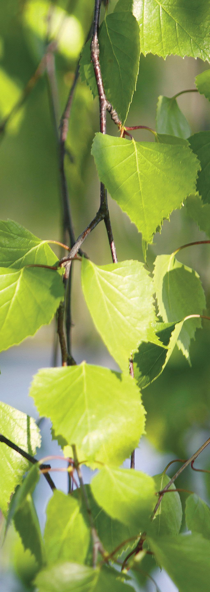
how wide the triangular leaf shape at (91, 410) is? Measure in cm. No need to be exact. 4 cm
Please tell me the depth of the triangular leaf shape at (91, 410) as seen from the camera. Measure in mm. 208 mm
